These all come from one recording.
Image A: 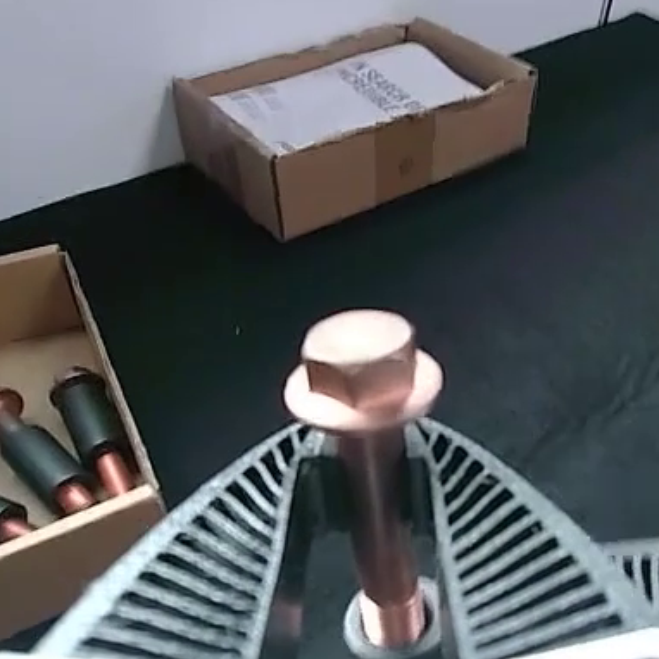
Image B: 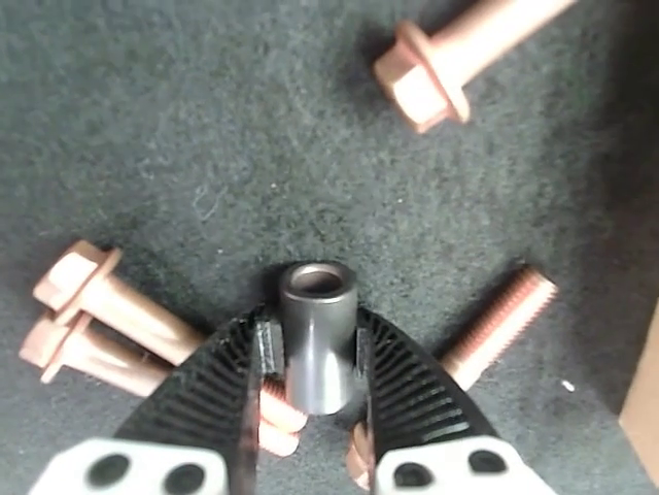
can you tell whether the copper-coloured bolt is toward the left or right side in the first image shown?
Left
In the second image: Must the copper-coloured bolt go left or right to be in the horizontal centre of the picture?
Left
